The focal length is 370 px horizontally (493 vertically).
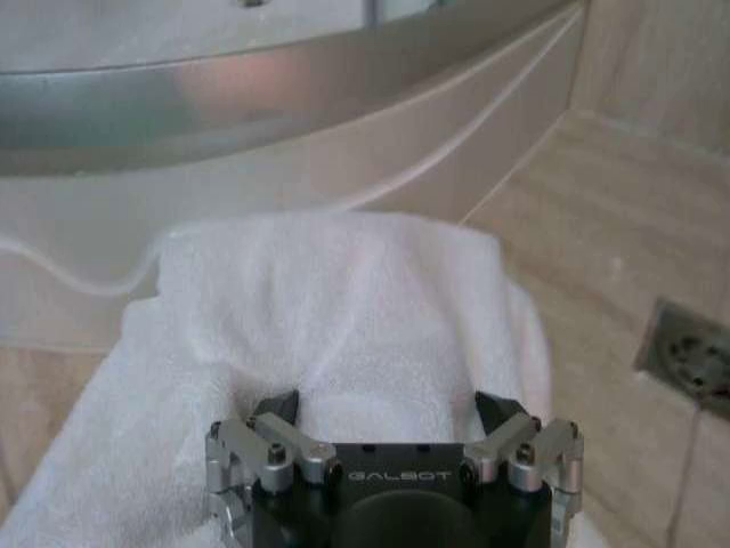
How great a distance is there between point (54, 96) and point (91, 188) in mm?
56

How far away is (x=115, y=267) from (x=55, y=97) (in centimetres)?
11.5

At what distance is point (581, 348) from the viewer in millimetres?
373

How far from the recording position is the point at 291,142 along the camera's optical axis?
327 millimetres

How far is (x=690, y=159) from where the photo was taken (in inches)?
21.01

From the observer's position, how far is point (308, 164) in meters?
0.342

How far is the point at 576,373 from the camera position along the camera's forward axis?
1.164ft

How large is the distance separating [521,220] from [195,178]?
1.315 feet

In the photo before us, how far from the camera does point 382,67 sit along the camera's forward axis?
335 millimetres

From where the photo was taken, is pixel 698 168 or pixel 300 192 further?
pixel 698 168

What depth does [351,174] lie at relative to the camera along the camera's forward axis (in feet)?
1.198

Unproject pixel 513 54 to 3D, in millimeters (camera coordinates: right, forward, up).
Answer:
(183, 464, 213)

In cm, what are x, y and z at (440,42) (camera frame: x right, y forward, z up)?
(7.2, 36.8, 17.7)

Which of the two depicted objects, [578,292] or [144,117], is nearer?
[144,117]

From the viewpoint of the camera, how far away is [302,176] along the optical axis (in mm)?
345

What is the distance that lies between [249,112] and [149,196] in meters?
0.103

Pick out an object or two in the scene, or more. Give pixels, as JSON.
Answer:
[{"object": "towel", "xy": [331, 307]}]

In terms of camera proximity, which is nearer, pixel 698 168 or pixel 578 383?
pixel 578 383
